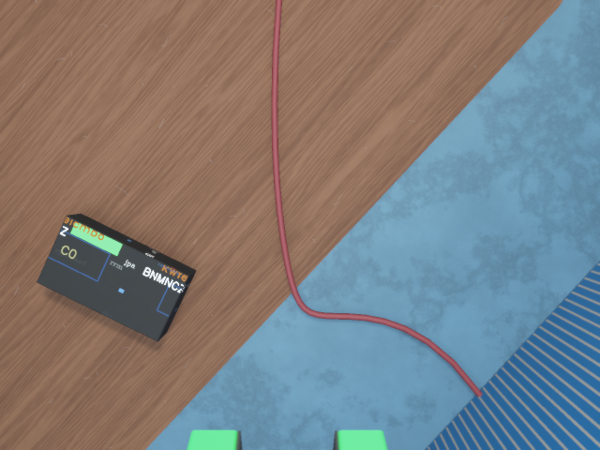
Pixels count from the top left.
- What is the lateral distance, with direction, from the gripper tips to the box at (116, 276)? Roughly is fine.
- Left by 5 inches
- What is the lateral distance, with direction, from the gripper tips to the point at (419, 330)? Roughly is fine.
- Right by 4 inches
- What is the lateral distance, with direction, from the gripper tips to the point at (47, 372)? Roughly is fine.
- Left by 8 inches
